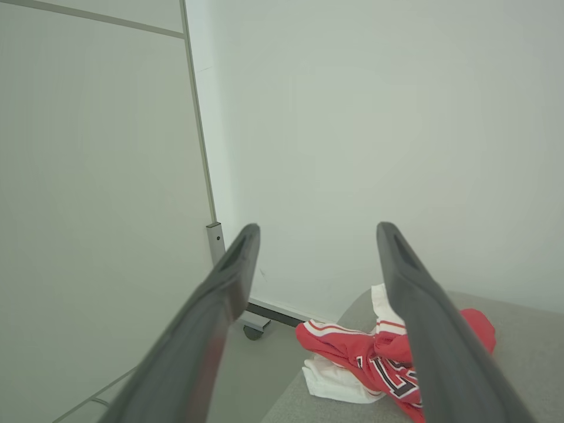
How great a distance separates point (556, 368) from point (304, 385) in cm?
30.9

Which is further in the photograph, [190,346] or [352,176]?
[352,176]

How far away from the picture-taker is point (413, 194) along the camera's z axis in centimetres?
63.4

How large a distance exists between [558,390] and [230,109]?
3.113 ft

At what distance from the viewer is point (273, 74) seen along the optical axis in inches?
31.38

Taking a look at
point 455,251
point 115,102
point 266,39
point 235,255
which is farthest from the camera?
point 266,39

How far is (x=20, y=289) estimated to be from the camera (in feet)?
1.936

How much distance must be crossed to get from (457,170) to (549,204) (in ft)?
0.587

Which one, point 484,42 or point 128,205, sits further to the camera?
point 128,205

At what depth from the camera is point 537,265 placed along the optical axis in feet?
1.671

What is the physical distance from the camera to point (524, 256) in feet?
1.708

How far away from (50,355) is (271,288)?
0.579 metres

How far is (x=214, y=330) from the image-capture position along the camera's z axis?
0.070m

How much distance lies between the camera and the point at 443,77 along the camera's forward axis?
55.5cm

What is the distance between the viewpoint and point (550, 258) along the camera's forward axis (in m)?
0.494

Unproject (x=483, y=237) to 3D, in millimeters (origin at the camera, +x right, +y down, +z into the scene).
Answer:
(431, 55, 563)

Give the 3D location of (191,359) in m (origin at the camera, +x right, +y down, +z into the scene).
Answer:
(-0.019, 0.032, 0.062)

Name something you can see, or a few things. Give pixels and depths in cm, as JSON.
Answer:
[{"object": "garment", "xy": [362, 359], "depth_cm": 31.1}]
